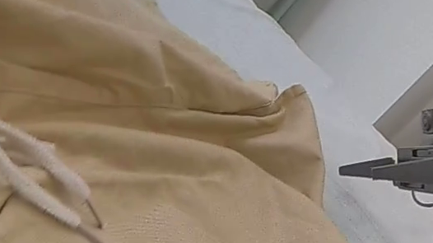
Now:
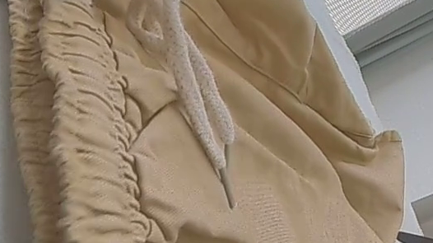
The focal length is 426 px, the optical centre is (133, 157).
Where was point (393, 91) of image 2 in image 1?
[323, 22]
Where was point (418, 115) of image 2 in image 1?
[353, 35]
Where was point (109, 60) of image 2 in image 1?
out of view
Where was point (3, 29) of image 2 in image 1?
out of view
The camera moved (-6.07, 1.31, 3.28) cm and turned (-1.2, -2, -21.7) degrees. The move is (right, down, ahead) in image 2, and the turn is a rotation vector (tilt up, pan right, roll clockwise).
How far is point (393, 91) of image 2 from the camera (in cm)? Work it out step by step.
In image 1: (323, 22)
Lens distortion: too large to triangulate
Depth ≈ 192.5 cm
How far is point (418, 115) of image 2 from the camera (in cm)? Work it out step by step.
In image 1: (353, 35)
Lens distortion: too large to triangulate
Depth ≈ 183.6 cm
